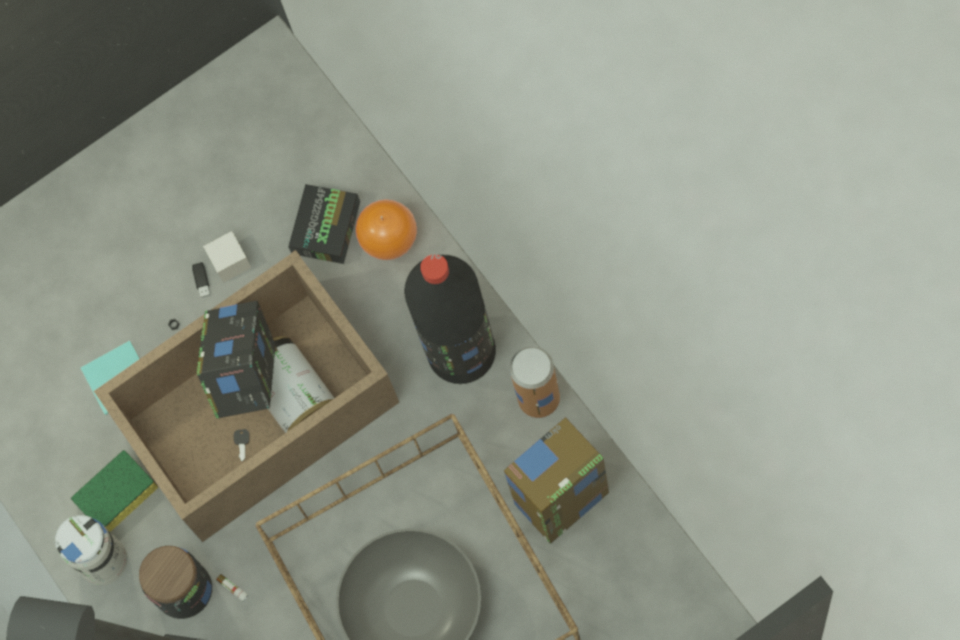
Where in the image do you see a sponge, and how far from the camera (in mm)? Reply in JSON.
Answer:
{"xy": [115, 491], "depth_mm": 2880}

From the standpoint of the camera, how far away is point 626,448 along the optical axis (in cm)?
353.4

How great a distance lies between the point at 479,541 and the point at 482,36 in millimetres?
1182

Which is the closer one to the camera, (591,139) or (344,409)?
(344,409)

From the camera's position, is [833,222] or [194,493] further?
[833,222]

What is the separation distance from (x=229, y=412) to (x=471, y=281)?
1.118 feet

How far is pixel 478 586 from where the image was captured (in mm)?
2779

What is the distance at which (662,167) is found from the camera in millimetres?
3676

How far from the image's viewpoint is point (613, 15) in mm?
3768

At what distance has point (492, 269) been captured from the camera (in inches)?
143.59

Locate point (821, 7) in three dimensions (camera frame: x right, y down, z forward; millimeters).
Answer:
(548, -502, 3739)

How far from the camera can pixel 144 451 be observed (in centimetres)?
280.0

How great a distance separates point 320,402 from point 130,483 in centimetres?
26.0

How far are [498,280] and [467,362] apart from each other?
0.81 metres

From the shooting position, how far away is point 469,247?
12.016ft

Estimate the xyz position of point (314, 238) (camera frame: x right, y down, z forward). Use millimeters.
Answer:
(-211, -104, 2967)

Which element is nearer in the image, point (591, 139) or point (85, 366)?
point (85, 366)

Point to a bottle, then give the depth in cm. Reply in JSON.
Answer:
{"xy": [450, 318], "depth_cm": 269.1}

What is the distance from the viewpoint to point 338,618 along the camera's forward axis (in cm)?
278.2
